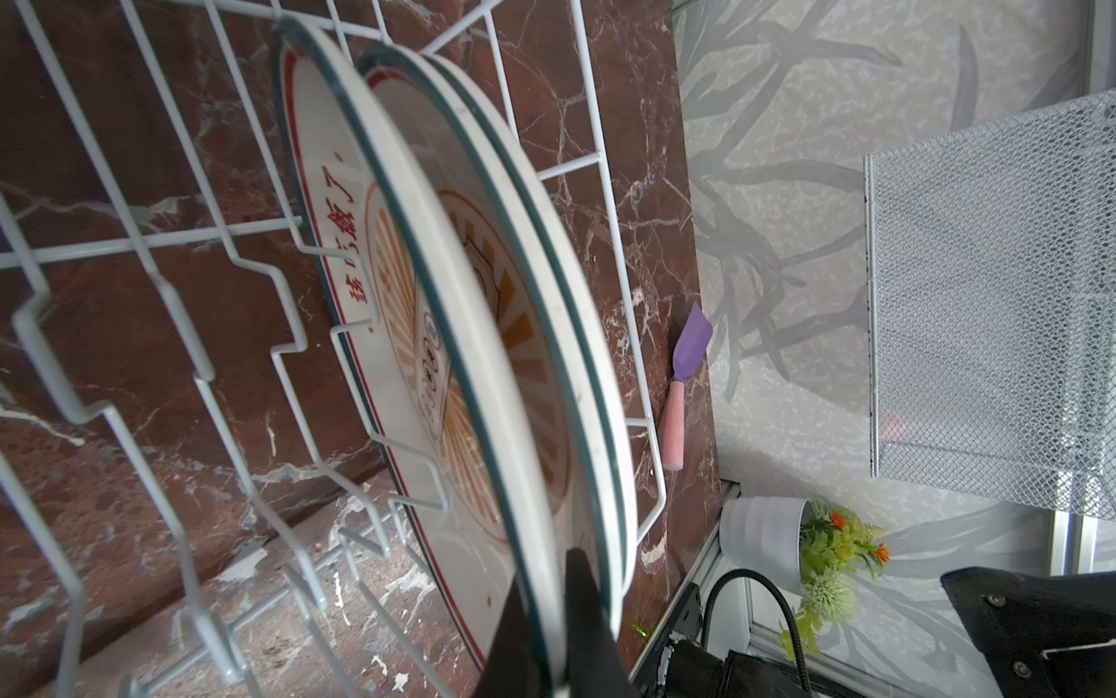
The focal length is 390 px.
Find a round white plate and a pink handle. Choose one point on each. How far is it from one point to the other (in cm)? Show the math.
Round white plate: pixel (525, 178), depth ≈ 7.2 cm
Pink handle: pixel (676, 398), depth ≈ 49.0 cm
Offset in the image plane ≈ 17.9 cm
Depth offset = 49.0 − 7.2 = 41.8 cm
Total distance = √(offset in the image plane² + depth offset²) = √(17.9² + 41.8²) = 45.5 cm
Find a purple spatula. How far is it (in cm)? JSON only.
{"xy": [695, 338], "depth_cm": 51.7}
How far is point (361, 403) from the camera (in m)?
0.21
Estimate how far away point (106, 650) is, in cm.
15.3
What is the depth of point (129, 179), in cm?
15.6
